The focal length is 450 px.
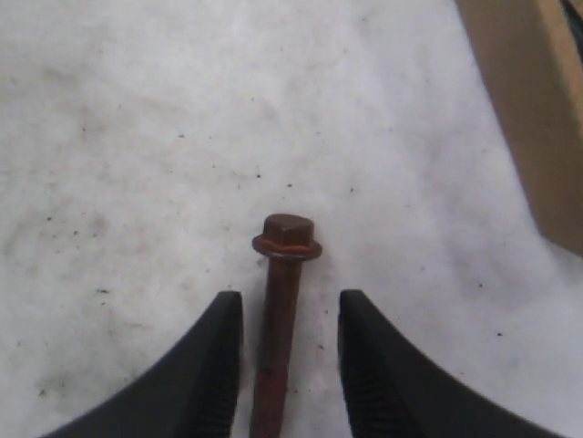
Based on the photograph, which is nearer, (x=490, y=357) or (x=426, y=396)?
(x=426, y=396)

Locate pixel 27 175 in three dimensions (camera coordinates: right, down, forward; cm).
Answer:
(-7.7, -0.7, 13.1)

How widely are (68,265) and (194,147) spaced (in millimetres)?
52

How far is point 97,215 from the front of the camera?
0.440 ft

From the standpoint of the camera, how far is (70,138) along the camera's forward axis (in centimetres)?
13.1

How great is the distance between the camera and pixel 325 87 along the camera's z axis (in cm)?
13.4

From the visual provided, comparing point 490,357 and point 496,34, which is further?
point 490,357

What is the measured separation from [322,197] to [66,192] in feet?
0.250

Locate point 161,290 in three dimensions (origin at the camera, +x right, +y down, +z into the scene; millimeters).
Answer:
(-40, 29, 138)

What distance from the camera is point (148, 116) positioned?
0.132 metres

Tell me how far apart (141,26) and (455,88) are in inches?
3.73

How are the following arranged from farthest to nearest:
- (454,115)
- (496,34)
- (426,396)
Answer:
(454,115), (496,34), (426,396)

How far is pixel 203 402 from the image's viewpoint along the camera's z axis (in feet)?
0.227

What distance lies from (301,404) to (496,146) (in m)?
0.104

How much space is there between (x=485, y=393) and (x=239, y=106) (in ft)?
0.409

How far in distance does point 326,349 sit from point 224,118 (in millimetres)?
80

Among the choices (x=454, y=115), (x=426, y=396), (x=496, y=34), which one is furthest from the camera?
(x=454, y=115)

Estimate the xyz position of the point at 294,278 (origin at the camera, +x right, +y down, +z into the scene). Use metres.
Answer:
(0.001, 0.023, 0.129)

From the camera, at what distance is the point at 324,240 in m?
0.140

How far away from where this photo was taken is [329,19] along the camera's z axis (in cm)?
13.2

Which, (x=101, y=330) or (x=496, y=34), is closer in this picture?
(x=496, y=34)

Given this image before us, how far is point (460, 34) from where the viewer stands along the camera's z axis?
5.31 inches

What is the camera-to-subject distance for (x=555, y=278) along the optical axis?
0.483 feet
